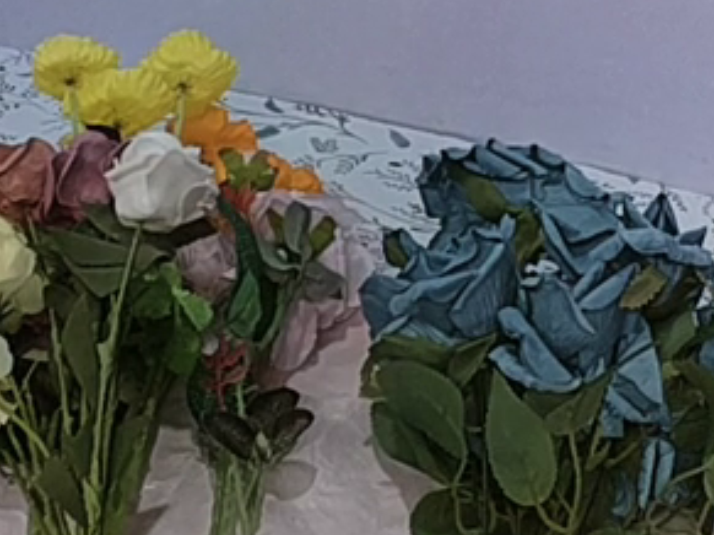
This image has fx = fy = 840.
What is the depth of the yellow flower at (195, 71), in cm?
56.0
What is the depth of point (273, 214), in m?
0.414
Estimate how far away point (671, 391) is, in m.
0.313
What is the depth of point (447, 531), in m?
0.318
